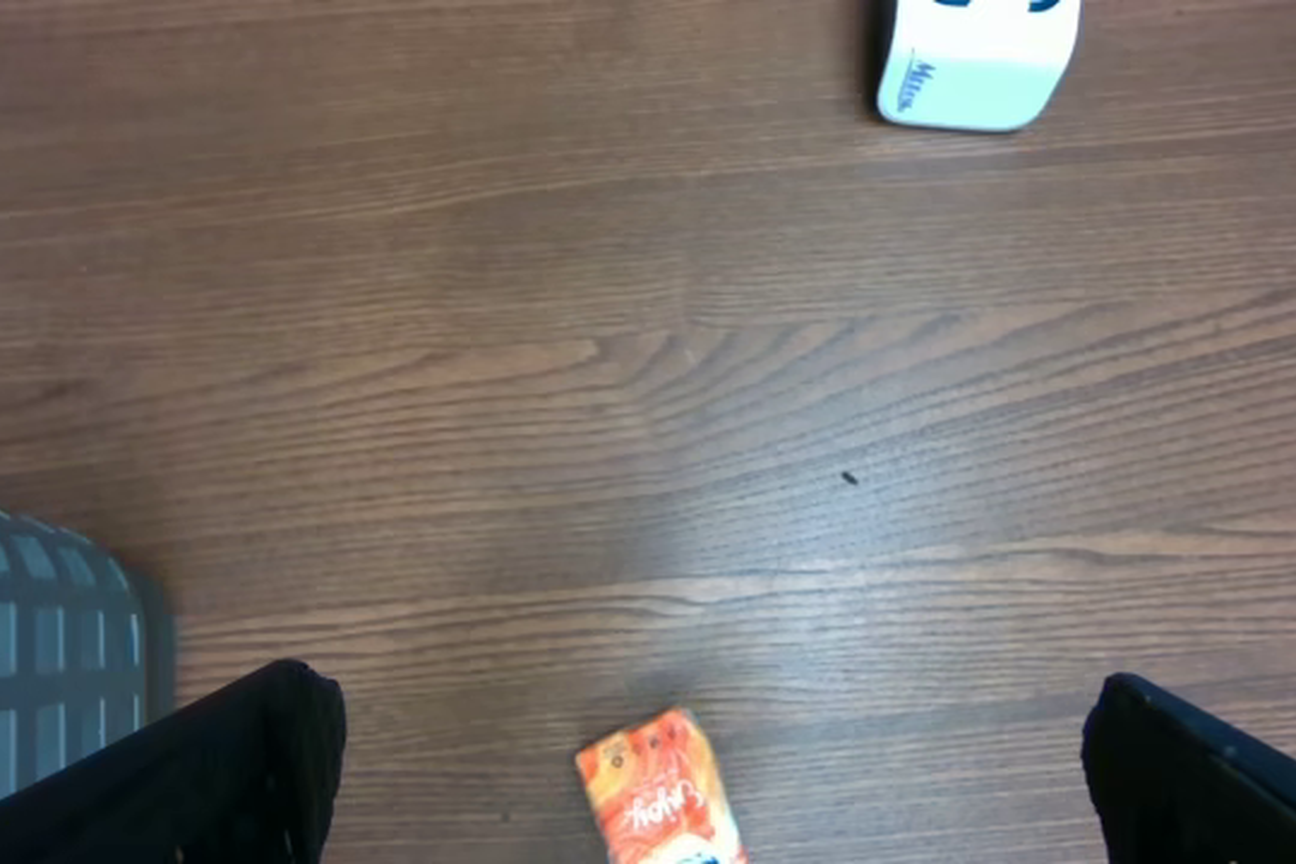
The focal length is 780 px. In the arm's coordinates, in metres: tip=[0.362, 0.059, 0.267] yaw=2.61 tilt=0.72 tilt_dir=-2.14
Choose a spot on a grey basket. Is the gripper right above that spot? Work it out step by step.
Grey basket: pixel (54, 625)
Where the gripper would land: (683, 661)
Offset right in the image ≈ -0.215 m
Offset up in the image ≈ 0.012 m
Image right, in the arm's axes = (cos(yaw), sin(yaw)) = (cos(2.61), sin(2.61)) = (-0.862, 0.507)
Image up, in the arm's axes = (-sin(yaw), cos(yaw)) = (-0.507, -0.862)
Move = offset right × image right + offset up × image up = -0.215 × (-0.862, 0.507) + 0.012 × (-0.507, -0.862) = (0.179, -0.119) m
Target = tip + move = (0.362, 0.059) + (0.179, -0.119) = (0.541, -0.060) m
Distance to move = √(0.179² + (-0.119)²) = 0.215 m
Lined up (within 0.02 m)? 0.215 ≥ 0.02, so no
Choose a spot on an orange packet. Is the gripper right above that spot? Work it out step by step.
Orange packet: pixel (649, 771)
Where the gripper would land: (683, 661)
Offset right in the image ≈ -0.014 m
Offset up in the image ≈ -0.043 m
Image right, in the arm's axes = (cos(yaw), sin(yaw)) = (cos(2.61), sin(2.61)) = (-0.862, 0.507)
Image up, in the arm's axes = (-sin(yaw), cos(yaw)) = (-0.507, -0.862)
Move = offset right × image right + offset up × image up = -0.014 × (-0.862, 0.507) + (-0.043) × (-0.507, -0.862) = (0.034, 0.030) m
Target = tip + move = (0.362, 0.059) + (0.034, 0.030) = (0.396, 0.089) m
Distance to move = √(0.034² + 0.030²) = 0.045 m
Lined up (within 0.02 m)? 0.045 ≥ 0.02, so no
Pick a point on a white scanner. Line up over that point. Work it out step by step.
White scanner: pixel (980, 51)
Where the gripper would land: (683, 661)
Offset right in the image ≈ 0.142 m
Offset up in the image ≈ 0.290 m
Image right, in the arm's axes = (cos(yaw), sin(yaw)) = (cos(2.61), sin(2.61)) = (-0.862, 0.507)
Image up, in the arm's axes = (-sin(yaw), cos(yaw)) = (-0.507, -0.862)
Move = offset right × image right + offset up × image up = 0.142 × (-0.862, 0.507) + 0.290 × (-0.507, -0.862) = (-0.269, -0.178) m
Target = tip + move = (0.362, 0.059) + (-0.269, -0.178) = (0.093, -0.119) m
Distance to move = √((-0.269)² + (-0.178)²) = 0.323 m
Lined up before the move (within 0.02 m)? 0.323 ≥ 0.02, so no
